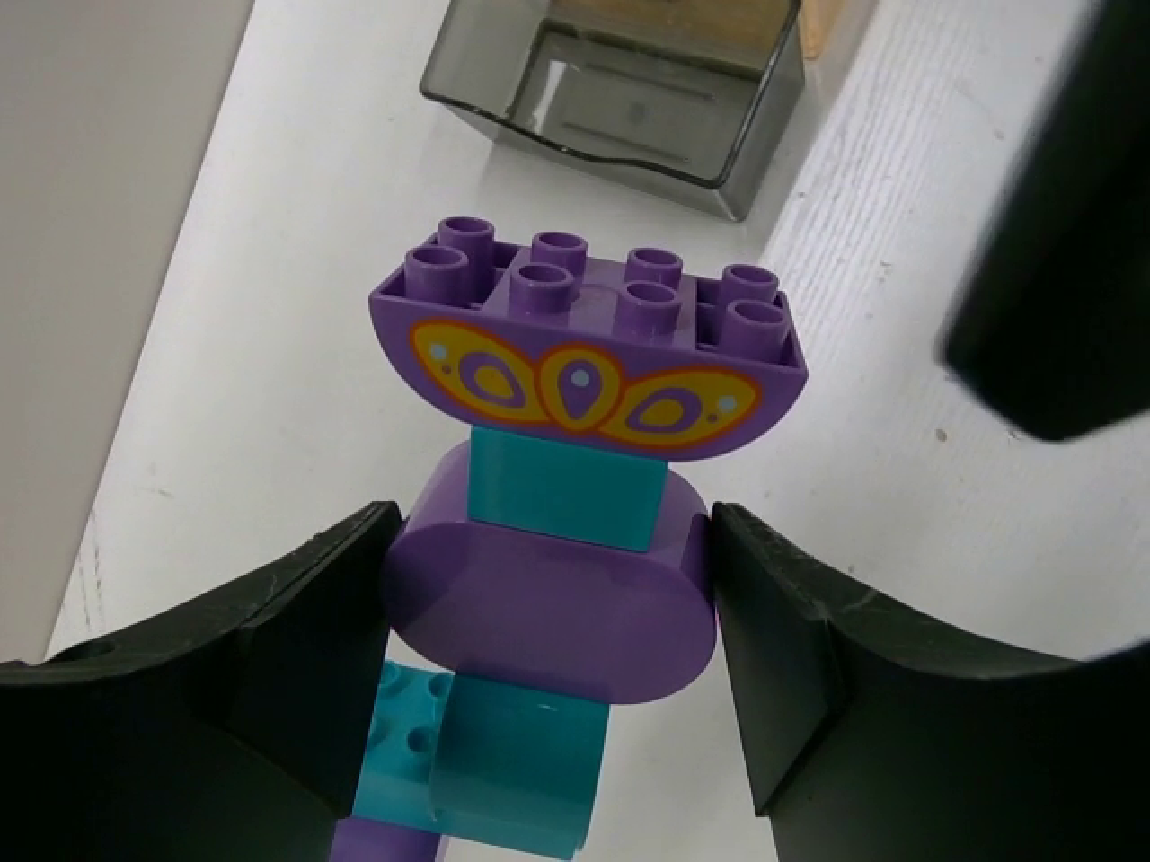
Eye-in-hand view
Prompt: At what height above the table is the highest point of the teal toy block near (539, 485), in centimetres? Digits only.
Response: 23.8

